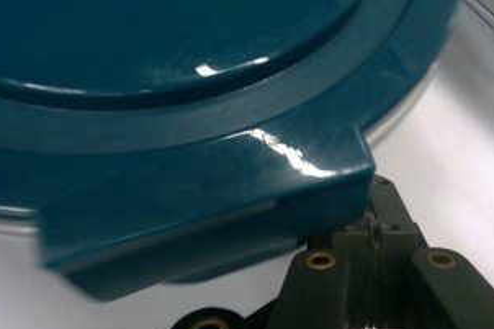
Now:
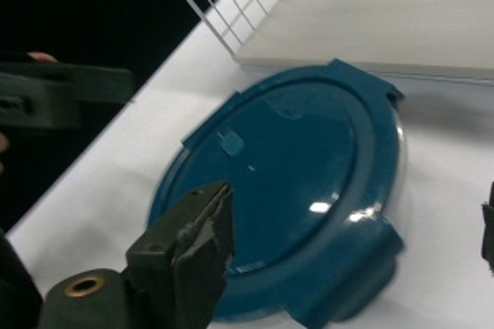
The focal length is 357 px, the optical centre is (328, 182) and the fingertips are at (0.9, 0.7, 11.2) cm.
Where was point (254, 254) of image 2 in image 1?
[34, 63]
